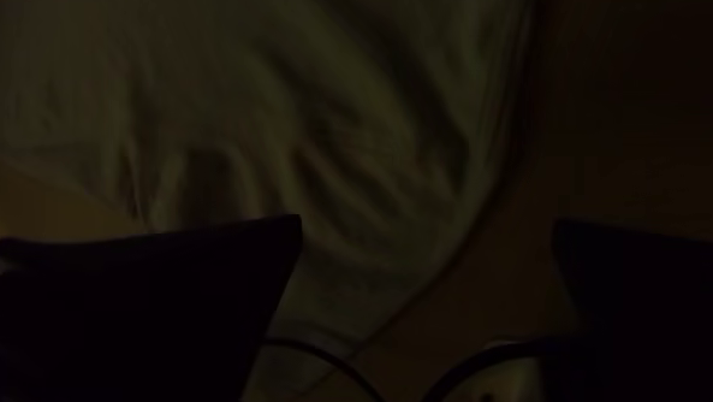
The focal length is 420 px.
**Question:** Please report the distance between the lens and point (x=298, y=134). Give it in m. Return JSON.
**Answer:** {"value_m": 0.183}

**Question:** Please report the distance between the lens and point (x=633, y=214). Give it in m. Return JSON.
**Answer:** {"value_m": 0.153}

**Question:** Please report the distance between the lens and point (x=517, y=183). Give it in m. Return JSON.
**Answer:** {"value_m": 0.163}

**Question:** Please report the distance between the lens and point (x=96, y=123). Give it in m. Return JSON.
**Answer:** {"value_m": 0.223}

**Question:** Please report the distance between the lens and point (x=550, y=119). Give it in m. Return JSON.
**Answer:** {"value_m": 0.150}

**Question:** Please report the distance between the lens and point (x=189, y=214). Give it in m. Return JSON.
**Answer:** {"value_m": 0.212}

